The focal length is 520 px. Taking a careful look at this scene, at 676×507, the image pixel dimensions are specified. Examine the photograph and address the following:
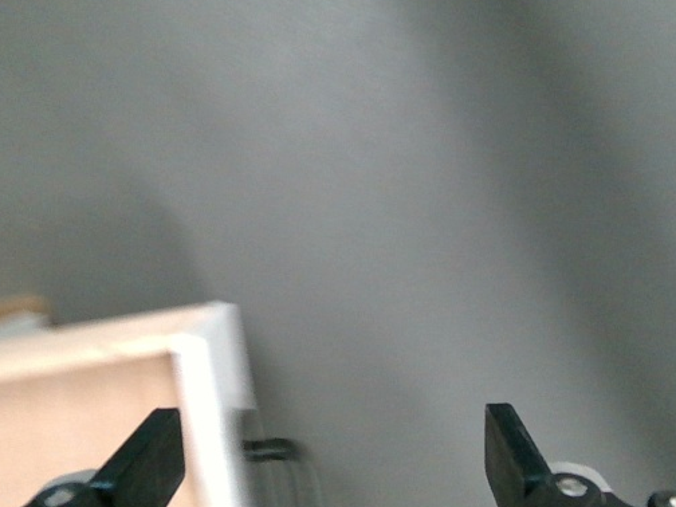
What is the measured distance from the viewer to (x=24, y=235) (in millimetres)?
429

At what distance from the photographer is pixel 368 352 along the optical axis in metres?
0.428

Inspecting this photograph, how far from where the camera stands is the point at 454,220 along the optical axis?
41.2 cm

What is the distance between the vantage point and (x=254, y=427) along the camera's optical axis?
0.440 metres

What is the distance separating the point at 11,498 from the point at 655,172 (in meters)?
0.498

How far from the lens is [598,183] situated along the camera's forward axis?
1.326 ft

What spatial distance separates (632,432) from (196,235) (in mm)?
399

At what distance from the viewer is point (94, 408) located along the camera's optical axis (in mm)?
306

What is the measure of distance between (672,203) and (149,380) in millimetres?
407

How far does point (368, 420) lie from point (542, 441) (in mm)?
149

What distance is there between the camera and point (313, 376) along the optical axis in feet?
1.419

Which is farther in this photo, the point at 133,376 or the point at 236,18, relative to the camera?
the point at 236,18

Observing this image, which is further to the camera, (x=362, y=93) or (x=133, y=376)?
(x=362, y=93)

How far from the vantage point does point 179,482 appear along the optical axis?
0.153 meters

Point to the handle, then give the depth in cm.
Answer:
[278,451], 44.2 cm

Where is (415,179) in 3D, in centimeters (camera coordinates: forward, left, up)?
(41.0, -6.1, 5.9)

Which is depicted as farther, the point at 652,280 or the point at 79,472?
the point at 652,280

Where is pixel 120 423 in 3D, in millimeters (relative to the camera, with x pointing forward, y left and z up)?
(306, 125, -97)
